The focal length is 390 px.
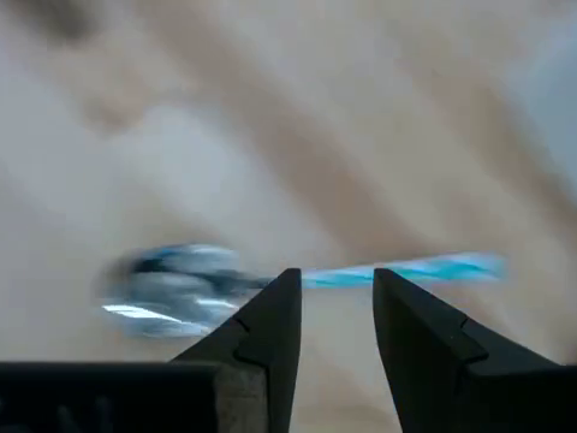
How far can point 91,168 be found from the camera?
17.8 centimetres

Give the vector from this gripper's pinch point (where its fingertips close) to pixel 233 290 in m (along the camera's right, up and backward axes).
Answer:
(-0.041, -0.017, -0.082)

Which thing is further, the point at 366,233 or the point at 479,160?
the point at 479,160

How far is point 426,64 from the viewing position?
0.239 metres

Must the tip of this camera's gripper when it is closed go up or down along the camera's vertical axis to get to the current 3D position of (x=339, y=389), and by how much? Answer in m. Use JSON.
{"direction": "down", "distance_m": 0.071}

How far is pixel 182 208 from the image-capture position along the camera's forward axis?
188 millimetres

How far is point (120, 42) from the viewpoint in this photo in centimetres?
18.7

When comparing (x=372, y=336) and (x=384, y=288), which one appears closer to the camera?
(x=384, y=288)

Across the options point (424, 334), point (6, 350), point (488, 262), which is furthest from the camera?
point (488, 262)

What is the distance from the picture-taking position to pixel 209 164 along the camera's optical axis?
0.194 m

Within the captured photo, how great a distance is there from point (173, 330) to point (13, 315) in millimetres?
64

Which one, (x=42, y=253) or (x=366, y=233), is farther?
(x=366, y=233)

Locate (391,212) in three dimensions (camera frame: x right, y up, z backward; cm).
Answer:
(5.9, 0.2, -22.1)

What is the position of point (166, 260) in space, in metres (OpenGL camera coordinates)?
(-0.056, -0.020, -0.183)

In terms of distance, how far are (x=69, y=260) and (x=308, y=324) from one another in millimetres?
114

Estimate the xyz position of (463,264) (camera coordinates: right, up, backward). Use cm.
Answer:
(10.6, -2.9, -23.2)

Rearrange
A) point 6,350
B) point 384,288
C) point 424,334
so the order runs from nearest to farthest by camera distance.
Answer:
point 424,334
point 384,288
point 6,350

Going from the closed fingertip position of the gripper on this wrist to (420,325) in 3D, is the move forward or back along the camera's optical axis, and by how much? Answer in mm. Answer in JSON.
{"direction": "back", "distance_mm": 36}

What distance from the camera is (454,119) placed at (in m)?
0.241

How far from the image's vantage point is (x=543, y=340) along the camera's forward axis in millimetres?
244

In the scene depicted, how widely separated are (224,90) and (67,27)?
7.4cm

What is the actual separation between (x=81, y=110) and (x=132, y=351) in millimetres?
111

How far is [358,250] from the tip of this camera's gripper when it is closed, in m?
0.107

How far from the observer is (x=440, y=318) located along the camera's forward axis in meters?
0.074

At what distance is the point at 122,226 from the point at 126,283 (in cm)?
2.5

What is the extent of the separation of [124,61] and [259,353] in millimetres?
173

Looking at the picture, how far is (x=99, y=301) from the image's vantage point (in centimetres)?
17.3
